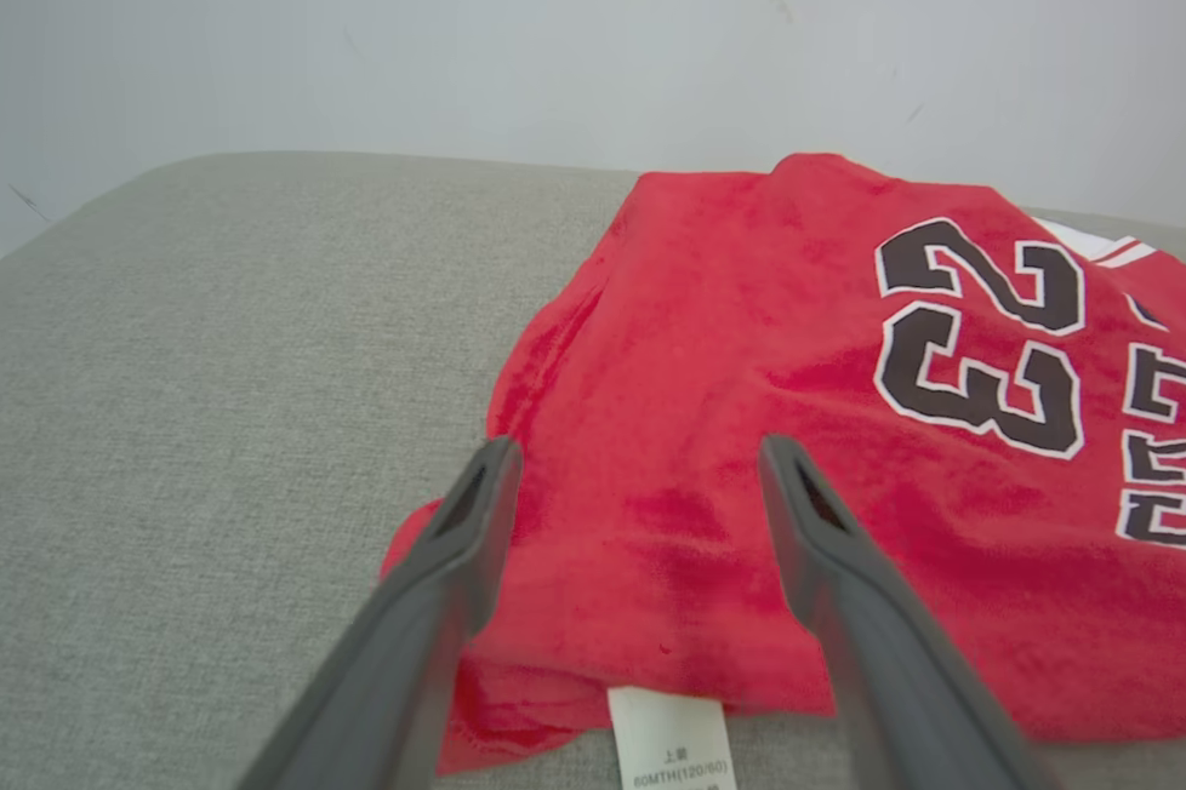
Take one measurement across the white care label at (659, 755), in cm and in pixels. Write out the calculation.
Physical span ≈ 2.6 cm
Endpoints: (618, 761), (729, 745)
Apparent span = sqrt((729 - 618)^2 + (761 - 745)^2) = 112 px
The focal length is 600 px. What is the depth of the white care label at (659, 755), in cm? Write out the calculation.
Depth = focal length * physical span / apparent span = 600 * 2.6 / 112 = 13.9 cm
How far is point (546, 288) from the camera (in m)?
0.269
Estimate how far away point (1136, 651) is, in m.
0.146
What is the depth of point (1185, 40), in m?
0.596
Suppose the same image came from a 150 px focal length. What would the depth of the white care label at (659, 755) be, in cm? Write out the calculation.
Depth = focal length * physical span / apparent span = 150 * 2.6 / 112 = 3.5 cm
